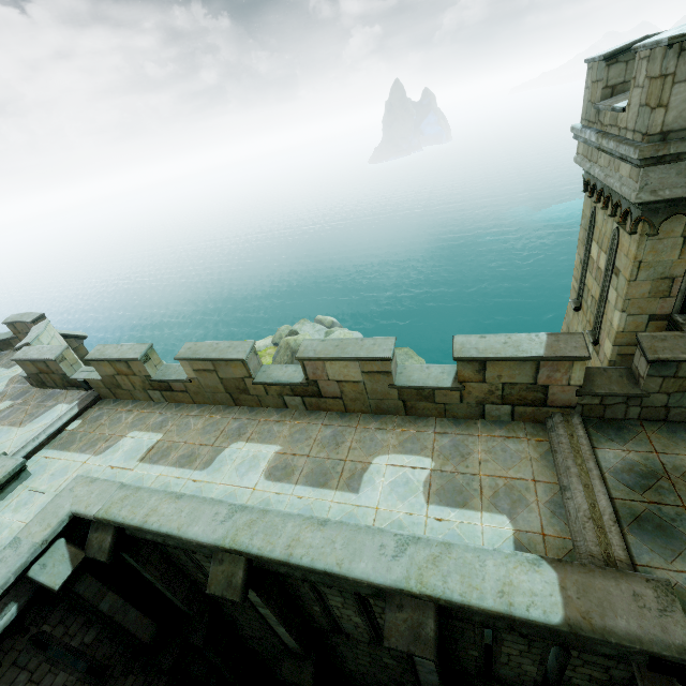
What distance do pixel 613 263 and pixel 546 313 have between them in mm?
56789

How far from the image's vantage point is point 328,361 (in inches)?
315

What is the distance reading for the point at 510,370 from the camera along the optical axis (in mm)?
6754

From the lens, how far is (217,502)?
22.0 feet

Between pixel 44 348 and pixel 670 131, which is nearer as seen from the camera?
pixel 670 131

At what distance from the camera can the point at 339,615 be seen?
7.34m

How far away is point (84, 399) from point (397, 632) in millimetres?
11866

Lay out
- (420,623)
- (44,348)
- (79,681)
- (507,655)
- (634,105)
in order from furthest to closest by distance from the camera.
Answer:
(44,348) > (79,681) > (507,655) > (634,105) > (420,623)

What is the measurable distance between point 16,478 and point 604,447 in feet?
45.7

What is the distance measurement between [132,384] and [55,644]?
6.33 meters

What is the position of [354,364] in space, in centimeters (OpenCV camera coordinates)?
(26, 50, 784)

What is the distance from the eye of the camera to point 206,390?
10.0 metres

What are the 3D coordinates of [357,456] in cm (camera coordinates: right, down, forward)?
(32, 251, 762)

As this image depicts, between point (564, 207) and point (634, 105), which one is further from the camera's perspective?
point (564, 207)

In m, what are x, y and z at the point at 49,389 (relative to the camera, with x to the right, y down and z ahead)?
(-10.92, 1.74, 12.78)

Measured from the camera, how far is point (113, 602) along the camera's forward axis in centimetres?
806

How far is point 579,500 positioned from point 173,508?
288 inches

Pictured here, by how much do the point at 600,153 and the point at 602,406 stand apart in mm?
4995

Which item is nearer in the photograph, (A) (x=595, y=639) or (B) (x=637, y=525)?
(A) (x=595, y=639)

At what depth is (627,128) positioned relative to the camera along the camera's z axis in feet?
18.5

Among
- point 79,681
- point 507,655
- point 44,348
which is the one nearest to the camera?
point 507,655

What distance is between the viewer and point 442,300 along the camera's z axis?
59.1 m

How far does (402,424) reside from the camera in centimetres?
808
